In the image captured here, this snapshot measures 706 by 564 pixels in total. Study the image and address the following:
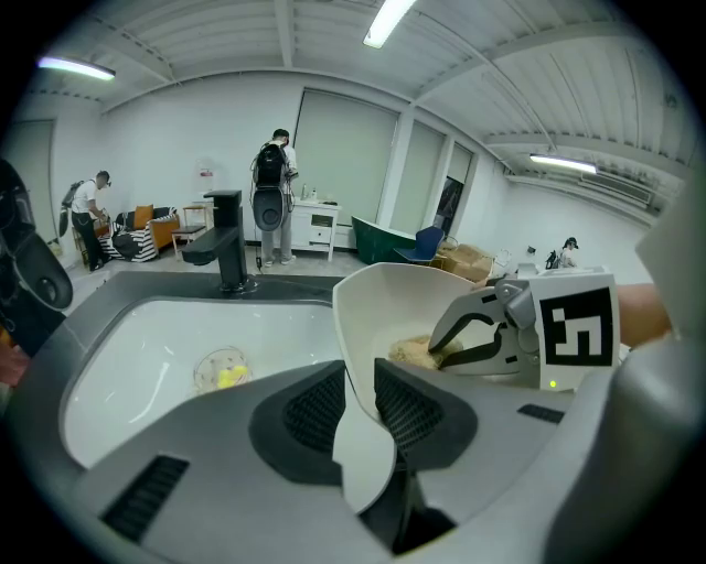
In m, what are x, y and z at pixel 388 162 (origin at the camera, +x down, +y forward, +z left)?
(-2.046, 2.518, -0.573)

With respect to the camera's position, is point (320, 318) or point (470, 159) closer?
point (320, 318)

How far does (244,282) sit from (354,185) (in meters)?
2.803

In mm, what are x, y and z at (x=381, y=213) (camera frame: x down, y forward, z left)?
(-1191, 2841, -451)

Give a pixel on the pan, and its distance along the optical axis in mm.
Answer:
(392,296), 284 mm

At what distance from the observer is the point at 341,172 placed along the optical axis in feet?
7.970

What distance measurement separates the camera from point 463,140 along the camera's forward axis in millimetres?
2394

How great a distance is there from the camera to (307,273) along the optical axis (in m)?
2.054

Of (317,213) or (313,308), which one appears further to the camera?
(317,213)

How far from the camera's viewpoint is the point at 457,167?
2.821 m

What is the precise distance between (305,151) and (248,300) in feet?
9.266

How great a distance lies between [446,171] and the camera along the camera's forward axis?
266.0cm

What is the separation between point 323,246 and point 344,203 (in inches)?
36.34

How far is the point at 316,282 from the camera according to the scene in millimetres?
379

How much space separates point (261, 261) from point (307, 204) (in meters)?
0.965

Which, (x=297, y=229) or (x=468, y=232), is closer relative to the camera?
(x=297, y=229)

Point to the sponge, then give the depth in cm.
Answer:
[410,350], 20.2 cm

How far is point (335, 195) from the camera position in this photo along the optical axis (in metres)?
2.587

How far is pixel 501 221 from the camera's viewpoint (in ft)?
11.410
